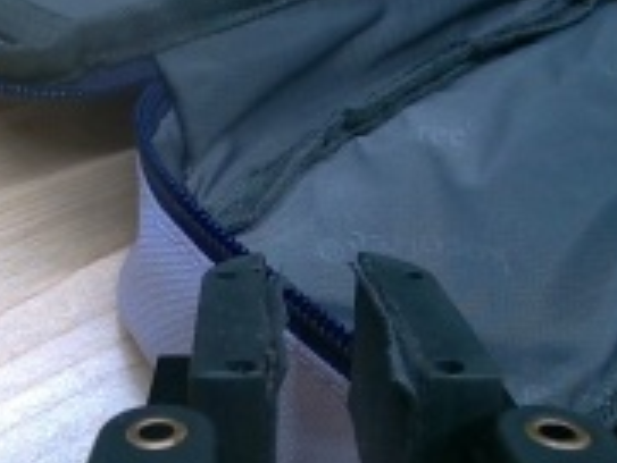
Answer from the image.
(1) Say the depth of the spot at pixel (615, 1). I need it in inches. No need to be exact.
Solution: 10 in
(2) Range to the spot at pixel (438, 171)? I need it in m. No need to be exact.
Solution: 0.20 m
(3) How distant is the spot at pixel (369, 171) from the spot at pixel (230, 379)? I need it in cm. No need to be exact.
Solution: 13 cm
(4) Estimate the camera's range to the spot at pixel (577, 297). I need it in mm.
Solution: 180 mm
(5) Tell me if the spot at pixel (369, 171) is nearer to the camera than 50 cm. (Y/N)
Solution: Y
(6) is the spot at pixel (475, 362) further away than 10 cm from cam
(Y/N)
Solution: N
